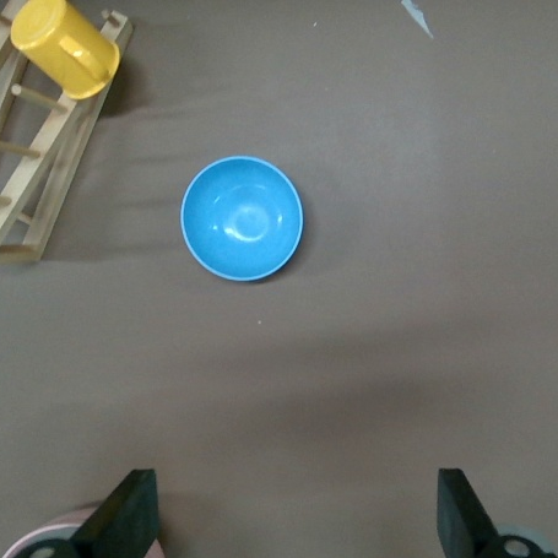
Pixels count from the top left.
Query: On the wrist camera, does the arm need to shift up or down to be pointed dead at the blue bowl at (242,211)? Reply in plain English.
Result: Pointing the TCP at the blue bowl means moving it in the image up.
Query: Would the gripper have to move left or right to meet the blue bowl? Reply in plain English.
Result: Compared with the jaws, the blue bowl is off to the left.
Query: Give me the range from the camera to the blue bowl. Measure in centimetres. Reply in plain English.
Result: Measured from the camera, the blue bowl is 56.0 centimetres away.
